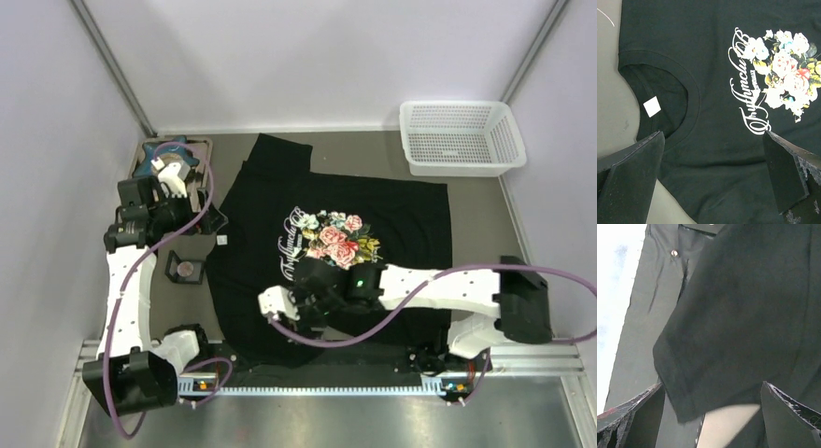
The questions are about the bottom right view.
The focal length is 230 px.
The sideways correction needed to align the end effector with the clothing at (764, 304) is 5.3 cm to the right.
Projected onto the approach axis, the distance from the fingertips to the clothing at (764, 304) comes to 11.9 cm.
